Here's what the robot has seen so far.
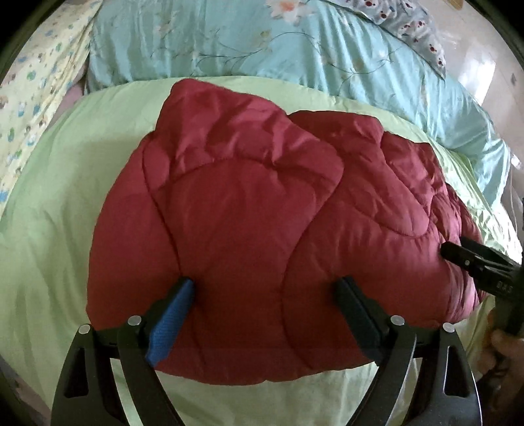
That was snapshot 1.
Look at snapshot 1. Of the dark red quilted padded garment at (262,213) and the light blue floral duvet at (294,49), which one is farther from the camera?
The light blue floral duvet

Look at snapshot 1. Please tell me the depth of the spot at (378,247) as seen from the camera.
0.124 m

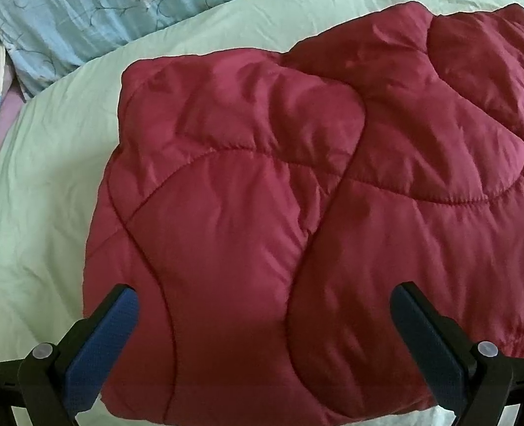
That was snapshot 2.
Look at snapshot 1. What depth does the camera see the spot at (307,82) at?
0.485 m

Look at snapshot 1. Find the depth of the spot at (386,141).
0.219 m

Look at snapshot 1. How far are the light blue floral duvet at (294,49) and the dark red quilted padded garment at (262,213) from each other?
0.527 m

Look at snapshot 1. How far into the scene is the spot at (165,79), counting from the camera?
0.430 m

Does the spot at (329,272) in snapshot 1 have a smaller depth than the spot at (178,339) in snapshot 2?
Yes

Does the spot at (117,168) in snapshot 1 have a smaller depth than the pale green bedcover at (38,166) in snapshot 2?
Yes

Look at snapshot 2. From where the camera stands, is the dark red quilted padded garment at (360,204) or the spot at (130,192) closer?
The dark red quilted padded garment at (360,204)

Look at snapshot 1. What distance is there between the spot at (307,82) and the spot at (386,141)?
0.394 m

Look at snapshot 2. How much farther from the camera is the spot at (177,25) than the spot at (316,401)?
0.361 m

